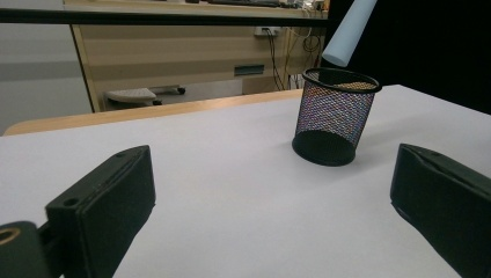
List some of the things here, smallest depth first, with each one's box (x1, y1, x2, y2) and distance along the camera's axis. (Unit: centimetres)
- black mesh pen holder: [292, 68, 381, 166]; 26.9 cm
- light blue tube: [322, 0, 376, 67]; 27.2 cm
- white power outlet: [254, 27, 281, 36]; 147.6 cm

